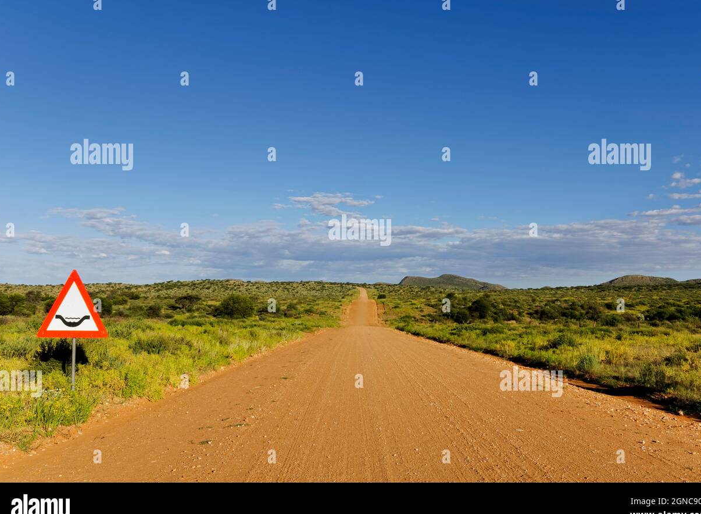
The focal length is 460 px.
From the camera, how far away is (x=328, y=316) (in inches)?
2080

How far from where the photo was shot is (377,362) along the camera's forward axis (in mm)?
15593

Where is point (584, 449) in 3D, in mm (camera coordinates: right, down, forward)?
(3257, 2683, 6279)

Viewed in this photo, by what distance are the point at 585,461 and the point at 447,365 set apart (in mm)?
9119

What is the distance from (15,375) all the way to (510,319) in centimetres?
4171

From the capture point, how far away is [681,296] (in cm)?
6827

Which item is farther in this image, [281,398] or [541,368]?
[541,368]

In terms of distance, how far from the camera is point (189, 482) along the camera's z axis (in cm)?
523

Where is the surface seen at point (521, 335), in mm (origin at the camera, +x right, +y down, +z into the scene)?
(8409, 3888, 22306)

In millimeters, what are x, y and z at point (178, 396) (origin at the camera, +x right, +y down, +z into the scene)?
(-3920, 3185, 10506)

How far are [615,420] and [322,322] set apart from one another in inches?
1340

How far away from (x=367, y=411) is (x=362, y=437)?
5.54ft

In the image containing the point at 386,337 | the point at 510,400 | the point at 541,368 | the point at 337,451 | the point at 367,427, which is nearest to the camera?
the point at 337,451

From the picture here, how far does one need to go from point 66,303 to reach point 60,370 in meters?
2.06

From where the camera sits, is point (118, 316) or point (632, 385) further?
point (118, 316)

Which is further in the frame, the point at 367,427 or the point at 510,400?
the point at 510,400

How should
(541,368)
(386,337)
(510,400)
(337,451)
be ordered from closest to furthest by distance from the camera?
(337,451) < (510,400) < (541,368) < (386,337)

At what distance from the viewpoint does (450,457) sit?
5995 millimetres

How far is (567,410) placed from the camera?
28.7 feet

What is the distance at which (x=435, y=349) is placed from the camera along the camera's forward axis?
66.8 ft

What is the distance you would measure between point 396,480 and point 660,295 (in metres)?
83.6

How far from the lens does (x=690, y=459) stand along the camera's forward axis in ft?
19.5

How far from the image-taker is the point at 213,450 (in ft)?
21.2
